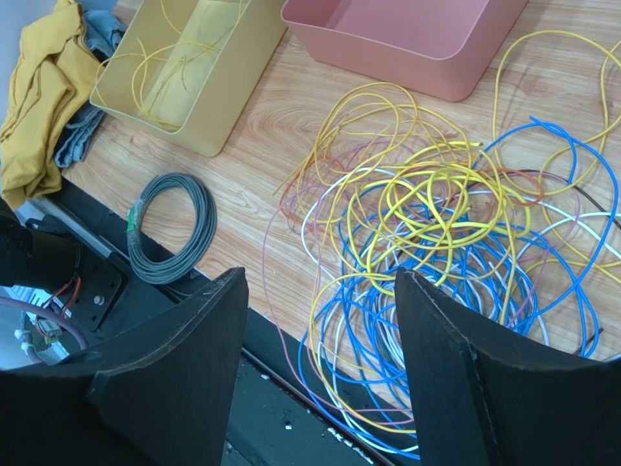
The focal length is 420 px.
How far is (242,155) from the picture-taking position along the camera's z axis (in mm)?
438

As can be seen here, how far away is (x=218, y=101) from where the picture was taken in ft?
1.377

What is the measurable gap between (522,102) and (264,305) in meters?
0.269

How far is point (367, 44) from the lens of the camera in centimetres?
33.1

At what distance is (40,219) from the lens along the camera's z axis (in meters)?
0.548

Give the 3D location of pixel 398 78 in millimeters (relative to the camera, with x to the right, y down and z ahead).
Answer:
(76, -133, 356)

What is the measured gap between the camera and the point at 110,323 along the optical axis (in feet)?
1.475

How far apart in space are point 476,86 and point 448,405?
316 millimetres

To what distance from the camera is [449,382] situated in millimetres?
83

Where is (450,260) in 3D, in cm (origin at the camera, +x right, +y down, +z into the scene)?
(9.7, 1.9, 28.7)

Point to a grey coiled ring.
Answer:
(169,228)

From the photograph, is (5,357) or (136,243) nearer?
(136,243)

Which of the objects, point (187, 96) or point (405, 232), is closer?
point (405, 232)

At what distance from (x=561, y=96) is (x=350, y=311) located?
227 mm

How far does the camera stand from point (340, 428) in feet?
1.029

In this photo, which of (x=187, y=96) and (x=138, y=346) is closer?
(x=138, y=346)

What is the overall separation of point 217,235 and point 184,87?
0.213 metres

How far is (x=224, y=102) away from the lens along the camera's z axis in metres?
0.428
